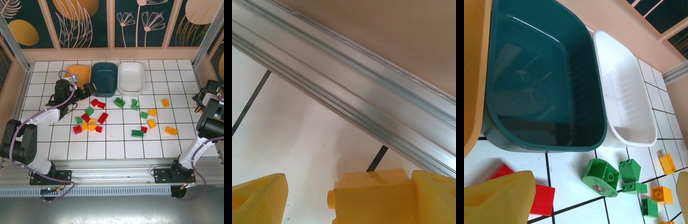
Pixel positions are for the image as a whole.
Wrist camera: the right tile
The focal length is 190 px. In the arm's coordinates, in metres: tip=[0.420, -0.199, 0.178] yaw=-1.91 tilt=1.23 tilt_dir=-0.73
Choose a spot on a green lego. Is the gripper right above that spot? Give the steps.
Green lego: at (601, 175)
Going straight down, the gripper lands at: (486, 208)
Error right in the image: about 0.128 m
Error up in the image: about 0.053 m
Image right, in the arm's axes = (cos(yaw), sin(yaw)) = (cos(-1.91), sin(-1.91)) = (-0.333, -0.943)
Image up, in the arm's axes = (-sin(yaw), cos(yaw)) = (0.943, -0.333)
Move = error right * image right + error up * image up = 0.128 * (-0.333, -0.943) + 0.053 * (0.943, -0.333) = (0.007, -0.138) m
Goal = tip + move = (0.420, -0.199) + (0.007, -0.138) = (0.427, -0.337) m
Length of the move = sqrt(0.007^2 + (-0.138)^2) = 0.138 m
Lined up (within 0.02 m)? 0.138 >= 0.02, so no
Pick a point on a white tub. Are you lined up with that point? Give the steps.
White tub: at (625, 103)
Going straight down, the gripper lands at: (486, 208)
Error right in the image: about 0.231 m
Error up in the image: about 0.252 m
Image right, in the arm's axes = (cos(yaw), sin(yaw)) = (cos(-1.91), sin(-1.91)) = (-0.333, -0.943)
Image up, in the arm's axes = (-sin(yaw), cos(yaw)) = (0.943, -0.333)
Move = error right * image right + error up * image up = 0.231 * (-0.333, -0.943) + 0.252 * (0.943, -0.333) = (0.161, -0.302) m
Goal = tip + move = (0.420, -0.199) + (0.161, -0.302) = (0.581, -0.501) m
Length of the move = sqrt(0.161^2 + (-0.302)^2) = 0.342 m
Lined up (within 0.02 m)? 0.342 >= 0.02, so no
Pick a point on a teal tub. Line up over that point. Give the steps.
Teal tub: at (539, 75)
Going straight down, the gripper lands at: (486, 208)
Error right in the image: about 0.012 m
Error up in the image: about 0.194 m
Image right, in the arm's axes = (cos(yaw), sin(yaw)) = (cos(-1.91), sin(-1.91)) = (-0.333, -0.943)
Image up, in the arm's axes = (-sin(yaw), cos(yaw)) = (0.943, -0.333)
Move = error right * image right + error up * image up = 0.012 * (-0.333, -0.943) + 0.194 * (0.943, -0.333) = (0.179, -0.076) m
Goal = tip + move = (0.420, -0.199) + (0.179, -0.076) = (0.599, -0.275) m
Length of the move = sqrt(0.179^2 + (-0.076)^2) = 0.194 m
Lined up before the move (within 0.02 m)? 0.194 >= 0.02, so no
